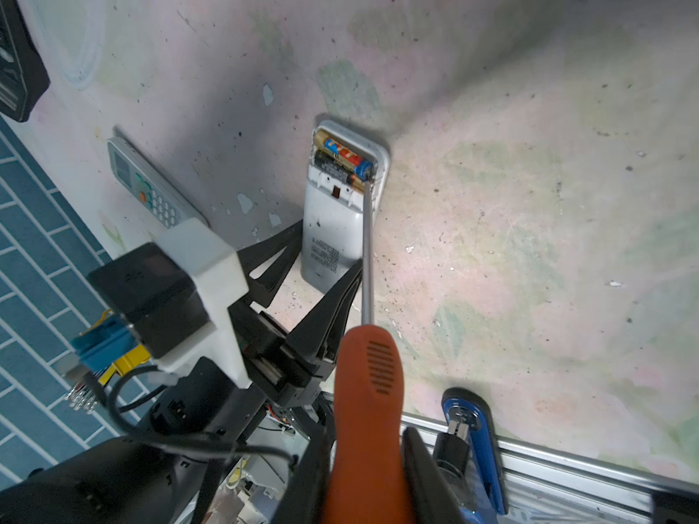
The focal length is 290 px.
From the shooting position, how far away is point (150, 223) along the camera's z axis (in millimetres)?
418

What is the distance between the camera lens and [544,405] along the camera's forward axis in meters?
0.21

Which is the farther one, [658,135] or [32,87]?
[32,87]

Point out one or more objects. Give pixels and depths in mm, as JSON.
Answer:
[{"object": "screwdriver", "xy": [368, 371], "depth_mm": 84}]

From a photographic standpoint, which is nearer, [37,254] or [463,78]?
[463,78]

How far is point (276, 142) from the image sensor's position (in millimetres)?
225

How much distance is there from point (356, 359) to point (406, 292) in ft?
0.49

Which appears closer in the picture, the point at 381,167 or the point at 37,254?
the point at 381,167

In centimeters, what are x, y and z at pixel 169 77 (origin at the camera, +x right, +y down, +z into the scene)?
(-14.5, -13.9, 25.3)

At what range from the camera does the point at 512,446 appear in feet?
0.82

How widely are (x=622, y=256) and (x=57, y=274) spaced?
32.34 inches

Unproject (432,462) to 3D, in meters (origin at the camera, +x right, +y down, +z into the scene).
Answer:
(0.022, 0.050, 0.075)

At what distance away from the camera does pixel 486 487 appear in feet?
0.90

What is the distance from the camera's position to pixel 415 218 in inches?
7.61

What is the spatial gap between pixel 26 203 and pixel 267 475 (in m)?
0.78

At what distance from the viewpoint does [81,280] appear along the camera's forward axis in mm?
610

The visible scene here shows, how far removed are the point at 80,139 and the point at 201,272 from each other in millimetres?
426

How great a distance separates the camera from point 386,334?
0.09 m
